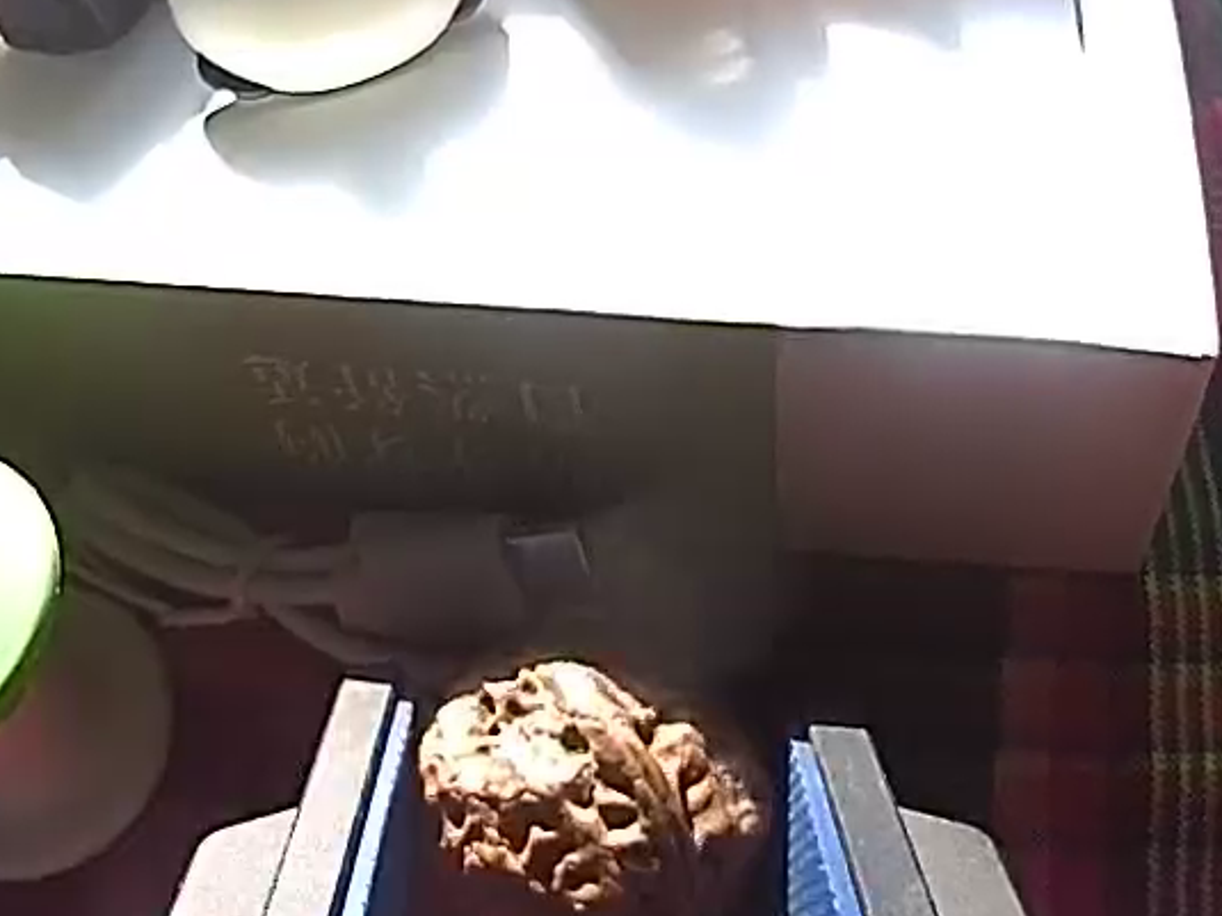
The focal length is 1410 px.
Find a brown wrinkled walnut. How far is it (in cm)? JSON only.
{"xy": [595, 828], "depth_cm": 10.5}
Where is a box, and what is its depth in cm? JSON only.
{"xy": [875, 252], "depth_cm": 16.4}
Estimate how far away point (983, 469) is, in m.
0.12
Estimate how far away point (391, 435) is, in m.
0.14
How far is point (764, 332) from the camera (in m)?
0.11
